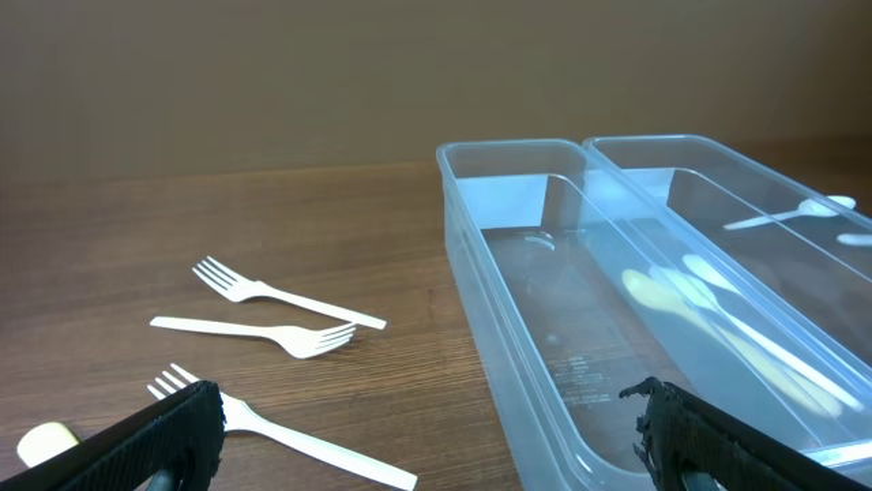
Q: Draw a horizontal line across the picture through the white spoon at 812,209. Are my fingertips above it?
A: no
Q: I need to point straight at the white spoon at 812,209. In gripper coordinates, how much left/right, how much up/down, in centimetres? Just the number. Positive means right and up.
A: (+27.6, -4.5)
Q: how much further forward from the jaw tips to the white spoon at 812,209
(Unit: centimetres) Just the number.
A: 23.1
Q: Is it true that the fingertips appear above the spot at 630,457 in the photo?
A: yes
